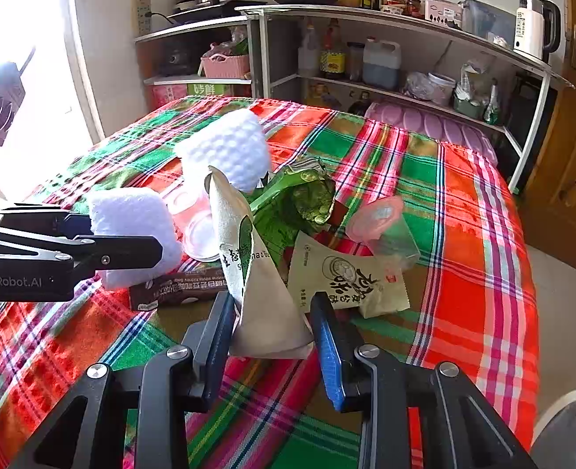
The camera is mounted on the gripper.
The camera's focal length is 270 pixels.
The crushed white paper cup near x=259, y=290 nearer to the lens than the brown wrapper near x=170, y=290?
Yep.
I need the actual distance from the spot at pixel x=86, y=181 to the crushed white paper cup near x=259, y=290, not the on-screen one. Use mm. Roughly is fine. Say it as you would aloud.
Three hundred millimetres.
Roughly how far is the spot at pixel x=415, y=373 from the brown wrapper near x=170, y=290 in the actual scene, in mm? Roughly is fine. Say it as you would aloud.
One hundred forty-four millimetres.
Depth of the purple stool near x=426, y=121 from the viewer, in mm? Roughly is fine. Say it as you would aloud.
Nine hundred nineteen millimetres.
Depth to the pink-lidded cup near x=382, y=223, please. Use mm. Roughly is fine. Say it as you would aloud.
One hundred seventy-five millimetres.
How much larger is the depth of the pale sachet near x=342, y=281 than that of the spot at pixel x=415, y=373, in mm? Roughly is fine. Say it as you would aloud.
Eighty-seven millimetres.
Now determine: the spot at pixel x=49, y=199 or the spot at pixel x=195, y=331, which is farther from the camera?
The spot at pixel x=49, y=199.
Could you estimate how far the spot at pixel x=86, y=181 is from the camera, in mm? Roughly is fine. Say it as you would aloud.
Two hundred sixty-four millimetres.
